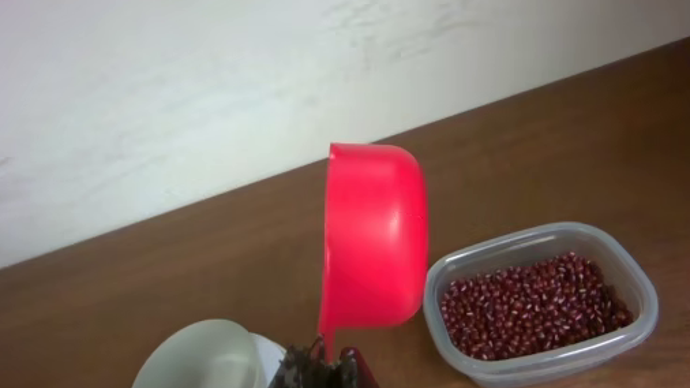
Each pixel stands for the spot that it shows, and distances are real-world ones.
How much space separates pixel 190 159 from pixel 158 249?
0.14 m

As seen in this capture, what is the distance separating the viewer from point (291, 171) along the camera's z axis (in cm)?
69.4

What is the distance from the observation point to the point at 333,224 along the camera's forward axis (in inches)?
3.67

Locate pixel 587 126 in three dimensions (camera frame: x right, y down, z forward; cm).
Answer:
(31.2, -8.7, 58.0)

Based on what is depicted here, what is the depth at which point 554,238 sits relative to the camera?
388mm

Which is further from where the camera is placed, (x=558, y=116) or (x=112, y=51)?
(x=558, y=116)

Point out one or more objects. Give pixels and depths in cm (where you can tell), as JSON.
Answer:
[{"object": "red-brown beans", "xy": [527, 305], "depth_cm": 36.6}, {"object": "orange-red scoop", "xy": [372, 241], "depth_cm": 9.3}, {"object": "bowl", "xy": [202, 384], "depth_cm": 40.4}, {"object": "clear tub", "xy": [540, 359]}]

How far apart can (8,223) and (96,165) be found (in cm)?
19.3

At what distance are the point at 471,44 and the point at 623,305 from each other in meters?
0.40

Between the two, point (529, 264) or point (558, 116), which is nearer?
point (529, 264)

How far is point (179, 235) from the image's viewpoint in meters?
0.66

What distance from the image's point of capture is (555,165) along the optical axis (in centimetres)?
54.4

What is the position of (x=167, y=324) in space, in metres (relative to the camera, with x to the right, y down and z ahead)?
(-0.219, 0.160, 0.531)

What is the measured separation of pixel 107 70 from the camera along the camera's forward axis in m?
0.57

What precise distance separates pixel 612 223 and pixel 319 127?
1.291 ft

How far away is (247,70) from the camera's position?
0.59 meters

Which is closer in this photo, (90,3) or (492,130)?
(90,3)

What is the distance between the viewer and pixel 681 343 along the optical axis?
35.9 centimetres
